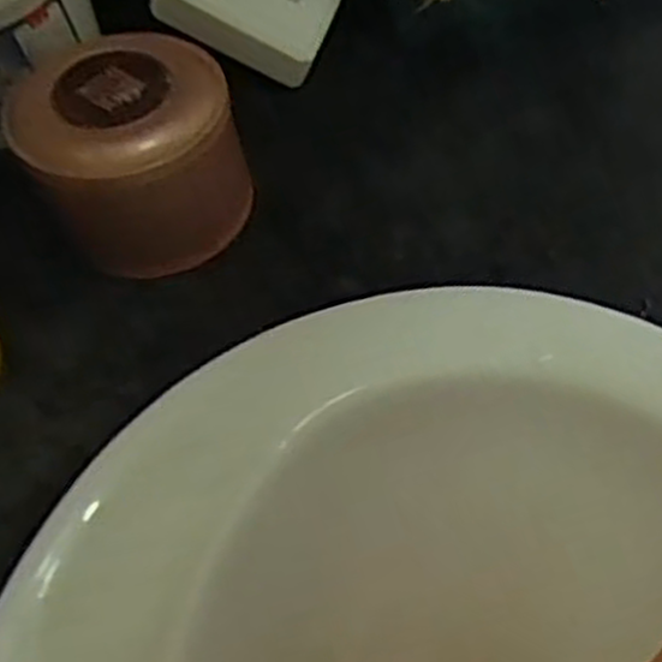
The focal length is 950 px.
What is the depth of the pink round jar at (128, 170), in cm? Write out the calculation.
Endpoints: (93, 41), (195, 268)
Actual size ≈ 12.4 cm
Size in the image = √((195 - 93)² + (268 - 41)²) = 249 px
Depth = focal length × actual size / size in the image = 950 × 12.4 / 249 = 47.3 cm
